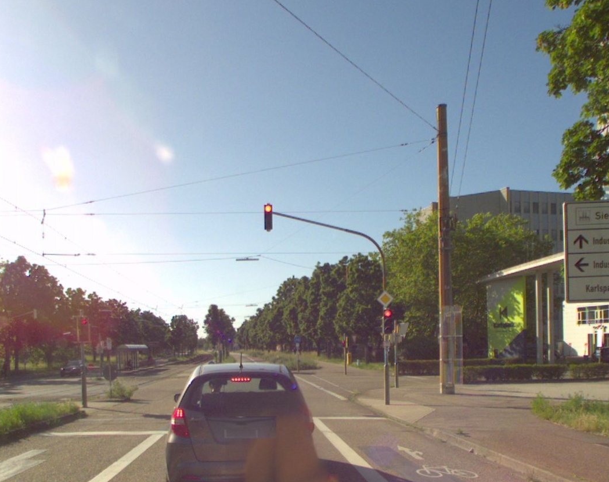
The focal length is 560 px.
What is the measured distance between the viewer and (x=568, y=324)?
82939mm

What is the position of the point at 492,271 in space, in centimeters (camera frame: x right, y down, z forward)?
(1727, 311, 5510)

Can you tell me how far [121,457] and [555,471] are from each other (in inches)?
245

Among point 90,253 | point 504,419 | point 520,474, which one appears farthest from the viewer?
point 90,253

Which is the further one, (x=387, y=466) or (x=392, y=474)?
(x=387, y=466)

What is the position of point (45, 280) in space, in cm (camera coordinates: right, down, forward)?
(-3222, 469, 6748)

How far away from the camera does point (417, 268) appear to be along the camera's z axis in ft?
184

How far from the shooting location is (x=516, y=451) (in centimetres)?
850

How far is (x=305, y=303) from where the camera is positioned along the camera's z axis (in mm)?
78009

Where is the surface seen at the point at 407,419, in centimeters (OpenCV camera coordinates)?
(264, 451, 1420)

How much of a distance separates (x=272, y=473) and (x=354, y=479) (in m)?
1.84

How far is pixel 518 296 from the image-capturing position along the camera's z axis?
5061cm

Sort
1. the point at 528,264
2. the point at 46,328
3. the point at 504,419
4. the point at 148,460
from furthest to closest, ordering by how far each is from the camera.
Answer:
the point at 46,328 > the point at 528,264 > the point at 504,419 > the point at 148,460

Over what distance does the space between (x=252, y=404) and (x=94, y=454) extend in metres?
3.53

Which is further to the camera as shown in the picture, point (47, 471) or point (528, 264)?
point (528, 264)

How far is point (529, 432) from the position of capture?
10.6 metres

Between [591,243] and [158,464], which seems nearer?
[158,464]

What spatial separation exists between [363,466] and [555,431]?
5.03 metres

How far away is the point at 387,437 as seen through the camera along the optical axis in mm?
10857

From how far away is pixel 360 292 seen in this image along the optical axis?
221 feet

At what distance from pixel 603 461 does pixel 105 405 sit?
15.6 m

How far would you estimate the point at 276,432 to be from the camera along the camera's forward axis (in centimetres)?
554

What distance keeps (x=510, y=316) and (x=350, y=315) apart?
1386 centimetres
